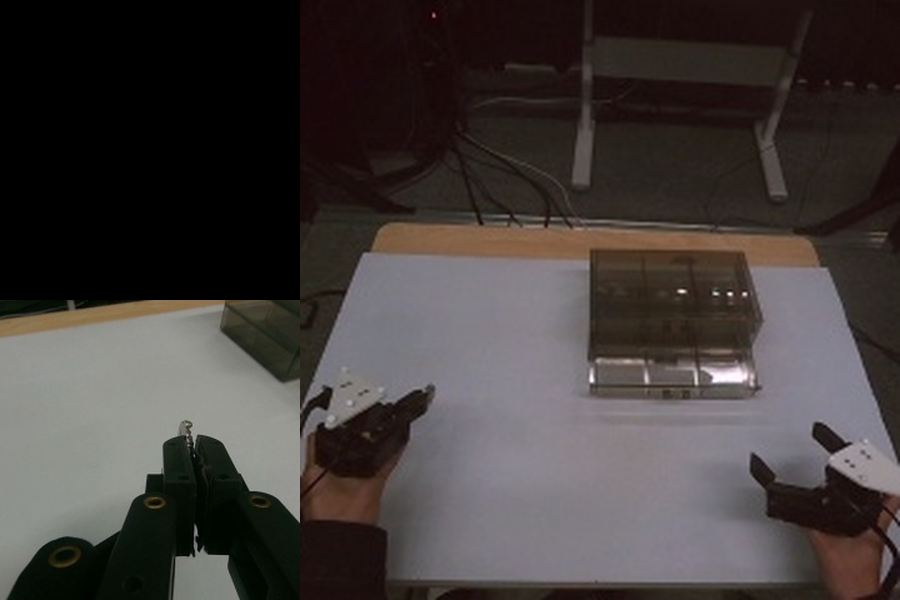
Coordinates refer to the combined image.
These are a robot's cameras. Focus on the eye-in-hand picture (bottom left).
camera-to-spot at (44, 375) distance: 30.5 cm
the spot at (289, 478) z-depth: 21.9 cm
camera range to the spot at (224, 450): 9.4 cm
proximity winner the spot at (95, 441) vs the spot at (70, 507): the spot at (70, 507)
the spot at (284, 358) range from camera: 28.5 cm
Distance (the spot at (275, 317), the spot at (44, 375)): 25.8 cm
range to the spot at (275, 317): 28.0 cm
